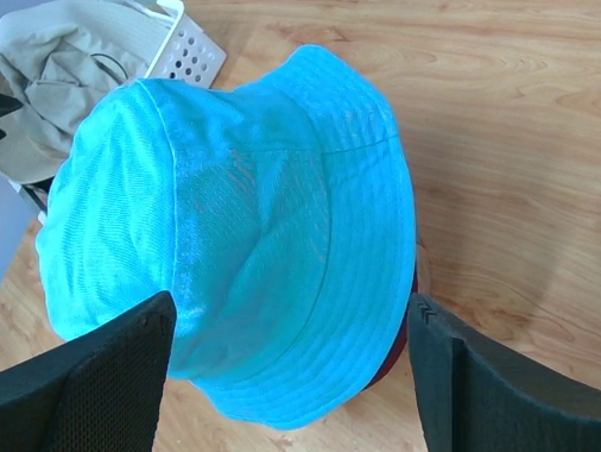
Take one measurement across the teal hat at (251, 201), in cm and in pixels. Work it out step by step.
Physical span ≈ 20.6 cm
Endpoints: (169, 374), (324, 48)
Span in the image = √((324 − 169)² + (374 − 48)²) = 361 px
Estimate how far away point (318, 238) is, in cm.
26.0
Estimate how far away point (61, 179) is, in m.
0.27
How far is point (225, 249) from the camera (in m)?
0.23
